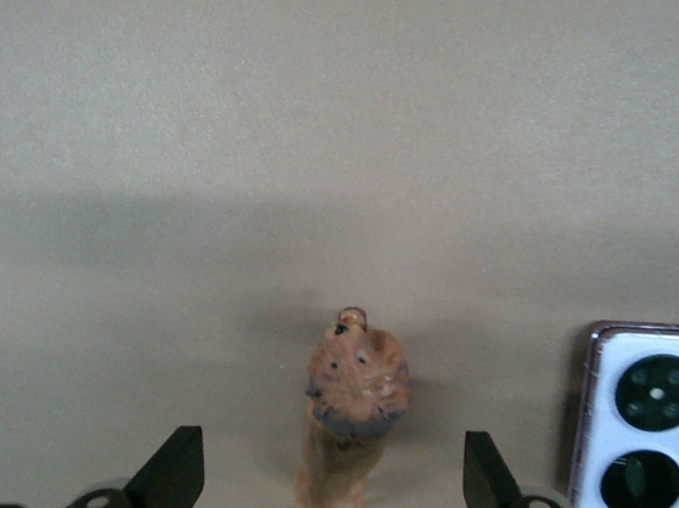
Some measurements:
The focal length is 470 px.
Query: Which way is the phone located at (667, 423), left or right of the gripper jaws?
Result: right
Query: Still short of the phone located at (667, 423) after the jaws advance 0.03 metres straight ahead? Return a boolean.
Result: false
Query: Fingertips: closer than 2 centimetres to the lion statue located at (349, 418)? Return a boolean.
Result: false
